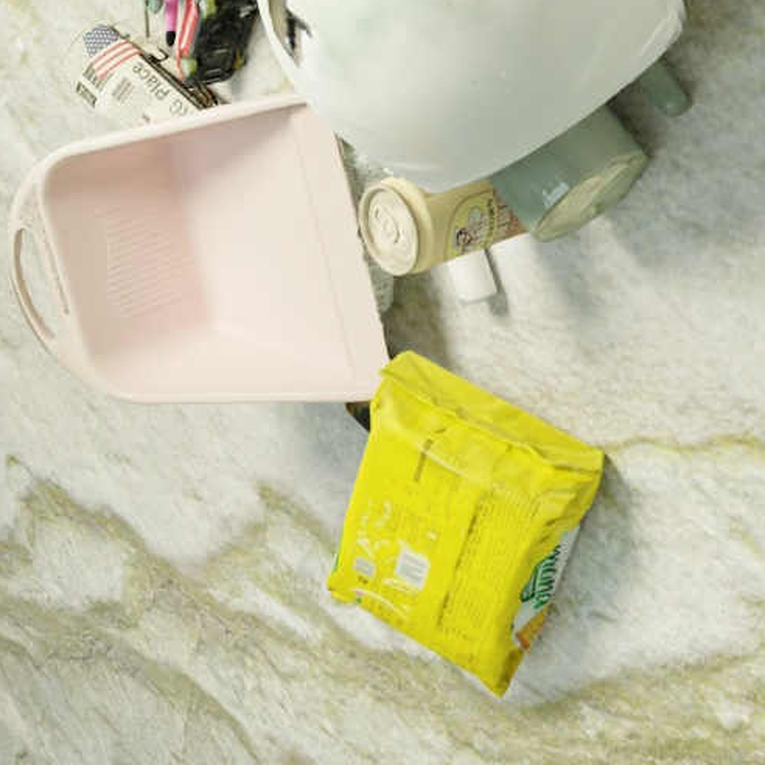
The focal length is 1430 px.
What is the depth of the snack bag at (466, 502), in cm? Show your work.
Edge pixels: (512, 405), (394, 628)
Physical size ≈ 17.1 cm
Apparent size = √((512 - 394)² + (628 - 405)²) = 252 px
Distance = focal length · physical size / apparent size = 1430 · 17.1 / 252 = 97.0 cm
